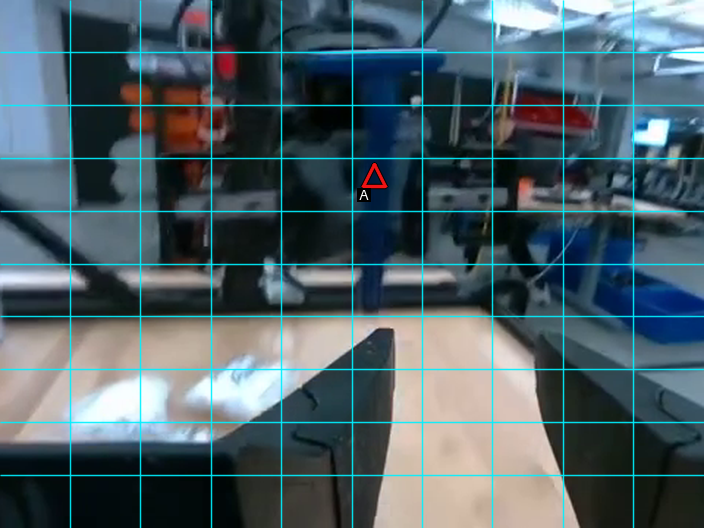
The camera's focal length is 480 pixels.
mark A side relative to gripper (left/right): Left
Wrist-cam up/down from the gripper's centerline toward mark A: Up
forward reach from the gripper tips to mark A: 0.073 m
